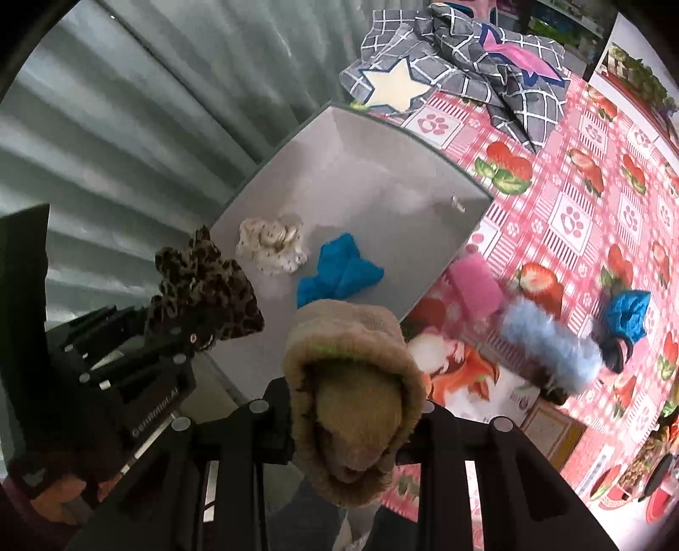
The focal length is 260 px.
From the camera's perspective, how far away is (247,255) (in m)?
0.275

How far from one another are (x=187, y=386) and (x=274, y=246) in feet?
0.702

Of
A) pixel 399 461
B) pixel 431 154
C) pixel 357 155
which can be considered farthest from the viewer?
pixel 357 155

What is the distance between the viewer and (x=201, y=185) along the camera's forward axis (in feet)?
2.058

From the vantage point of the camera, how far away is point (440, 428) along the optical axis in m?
0.069

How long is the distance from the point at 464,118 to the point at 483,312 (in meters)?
0.285

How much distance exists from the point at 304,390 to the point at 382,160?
0.293m

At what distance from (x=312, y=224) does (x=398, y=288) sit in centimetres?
13.1

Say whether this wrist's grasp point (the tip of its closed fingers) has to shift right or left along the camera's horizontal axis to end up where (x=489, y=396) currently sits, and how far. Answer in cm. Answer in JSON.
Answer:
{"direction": "right", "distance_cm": 13.2}

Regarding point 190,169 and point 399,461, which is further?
point 190,169

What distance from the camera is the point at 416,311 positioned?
28.3 centimetres

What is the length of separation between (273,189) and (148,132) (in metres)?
0.451

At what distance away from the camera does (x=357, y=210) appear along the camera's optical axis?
309 mm

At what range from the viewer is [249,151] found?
697mm

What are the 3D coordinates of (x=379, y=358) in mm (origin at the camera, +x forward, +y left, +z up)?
(65, -10, -18)

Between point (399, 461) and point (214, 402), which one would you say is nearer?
point (399, 461)

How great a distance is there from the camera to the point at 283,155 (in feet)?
0.819

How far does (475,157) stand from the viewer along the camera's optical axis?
28.8 centimetres

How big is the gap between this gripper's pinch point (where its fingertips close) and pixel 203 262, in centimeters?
10.6

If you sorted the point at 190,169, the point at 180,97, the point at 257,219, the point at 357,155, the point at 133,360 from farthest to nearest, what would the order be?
1. the point at 190,169
2. the point at 180,97
3. the point at 357,155
4. the point at 257,219
5. the point at 133,360

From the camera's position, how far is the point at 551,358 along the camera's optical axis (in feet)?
0.608

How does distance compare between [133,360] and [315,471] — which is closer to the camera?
[315,471]

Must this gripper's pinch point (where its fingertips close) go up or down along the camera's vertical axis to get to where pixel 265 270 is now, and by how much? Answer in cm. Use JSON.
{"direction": "up", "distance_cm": 5.8}

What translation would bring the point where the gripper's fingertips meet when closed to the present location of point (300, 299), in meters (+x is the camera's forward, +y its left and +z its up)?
(0.141, 0.045, 0.026)

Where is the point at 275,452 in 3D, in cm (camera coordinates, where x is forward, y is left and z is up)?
(6.8, 2.1, -5.1)

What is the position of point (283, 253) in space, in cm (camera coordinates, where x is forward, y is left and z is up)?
(28.7, 6.6, 4.0)

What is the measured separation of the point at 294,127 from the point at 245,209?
2.244ft
